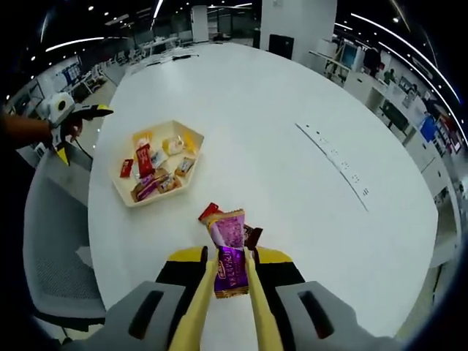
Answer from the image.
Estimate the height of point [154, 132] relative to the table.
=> Its height is 21 millimetres.
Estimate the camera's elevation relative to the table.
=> It's 241 millimetres up.
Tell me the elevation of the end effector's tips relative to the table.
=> I'd estimate 103 millimetres.
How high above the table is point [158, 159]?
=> Its height is 21 millimetres.
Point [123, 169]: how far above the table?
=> Its height is 19 millimetres.
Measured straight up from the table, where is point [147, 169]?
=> Its height is 32 millimetres.
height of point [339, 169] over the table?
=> Its height is 0 millimetres.
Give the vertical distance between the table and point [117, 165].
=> It's 24 millimetres up.
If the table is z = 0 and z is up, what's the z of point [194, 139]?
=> It's 22 millimetres up.
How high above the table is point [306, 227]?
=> It's 0 millimetres up.
